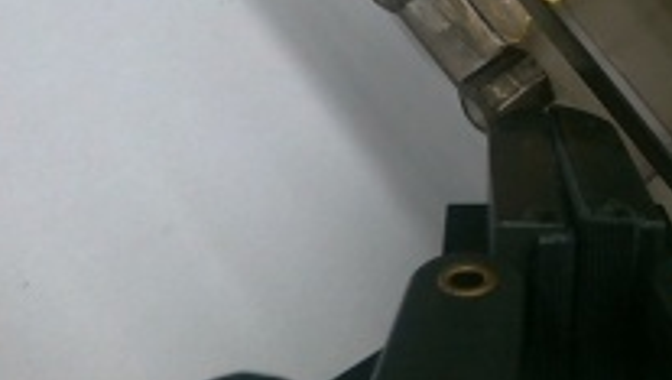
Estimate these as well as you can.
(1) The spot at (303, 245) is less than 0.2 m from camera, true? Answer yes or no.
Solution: yes
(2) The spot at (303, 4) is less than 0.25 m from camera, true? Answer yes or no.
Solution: yes
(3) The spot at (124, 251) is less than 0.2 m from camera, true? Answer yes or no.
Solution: yes
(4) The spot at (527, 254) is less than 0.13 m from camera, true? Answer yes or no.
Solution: yes
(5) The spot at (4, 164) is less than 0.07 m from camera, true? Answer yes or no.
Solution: no
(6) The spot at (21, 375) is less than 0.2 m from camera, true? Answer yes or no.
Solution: yes
